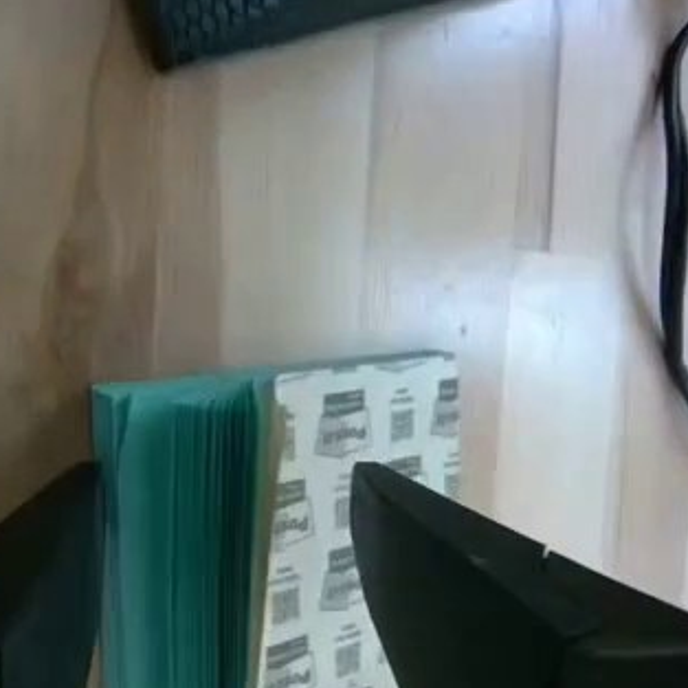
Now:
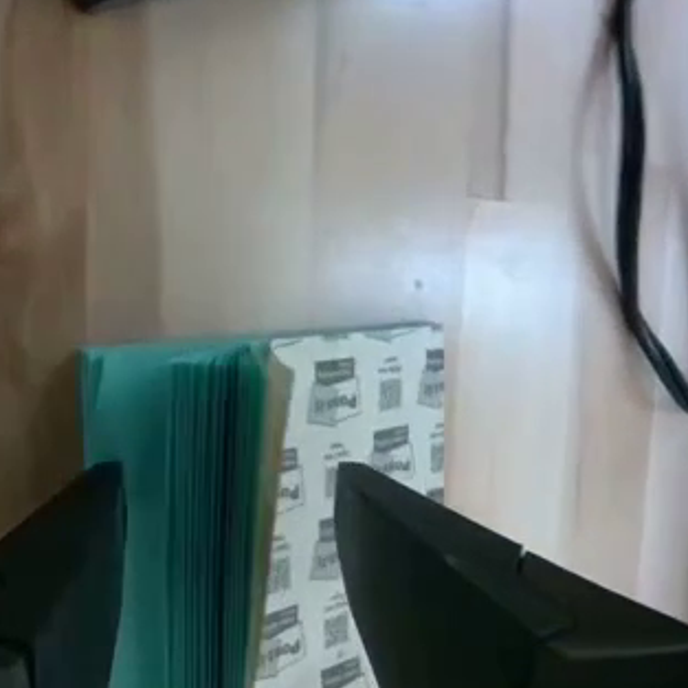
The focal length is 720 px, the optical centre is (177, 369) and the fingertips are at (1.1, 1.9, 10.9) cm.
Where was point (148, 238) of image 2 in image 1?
[211, 280]
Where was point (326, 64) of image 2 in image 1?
[381, 122]
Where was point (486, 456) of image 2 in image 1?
[522, 493]
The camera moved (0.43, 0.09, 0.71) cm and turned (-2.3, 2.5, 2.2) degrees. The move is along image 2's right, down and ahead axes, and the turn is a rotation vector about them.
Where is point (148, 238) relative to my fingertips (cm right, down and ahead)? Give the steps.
In image 1: (211, 280)
Lens distortion: small
With the camera's turn undone = (211, 280) rotated by (2.3, -2.5, -2.2) degrees = (176, 250)
Shift in x = 176 - 148 = 28 px
Pixels from centre = 176 - 177 = -1 px
Depth = (focal length × move right - pixels from centre × move ahead) / shift = (720 × 0.43 - (-1) × 0.71) / 28 = (309.6 - (-0.71)) / 28 = 310.31 / 28 = 11.1 cm
Right of the camera = (x - centre x) × depth / focal length = (148 - 177) × 11.1 / 720 = -0.4 cm
Down from the camera = (y - centre y) × depth / focal length = (238 - 369) × 11.1 / 720 = -2.0 cm
Offset = (right, down, depth) - fingertips = (-0.4, -2.0, 11.1) - (1.1, 1.9, 10.9) = (-1.5, -3.9, 0.2) cm
Between the fingers? no
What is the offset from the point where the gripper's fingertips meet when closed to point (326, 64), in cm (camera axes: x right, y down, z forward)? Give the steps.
In image 1: (381, 122)
Lens distortion: small
With the camera's turn undone = (381, 122) rotated by (2.3, -2.5, -2.2) degrees = (340, 85)
Shift in y = 85 - 64 = 21 px
Pixels from centre = 85 - 369 = -284 px
Depth = (focal length × move down - pixels from centre × move ahead) / shift = (720 × 0.09 - (-284) × 0.71) / 21 = (64.8 - (-201.64)) / 21 = 266.44 / 21 = 12.7 cm
Right of the camera = (x - centre x) × depth / focal length = (326 - 177) × 12.7 / 720 = 2.6 cm
Down from the camera = (y - centre y) × depth / focal length = (64 - 369) × 12.7 / 720 = -5.4 cm
Offset = (right, down, depth) - fingertips = (2.6, -5.4, 12.7) - (1.1, 1.9, 10.9) = (1.5, -7.3, 1.8) cm
Between the fingers? no
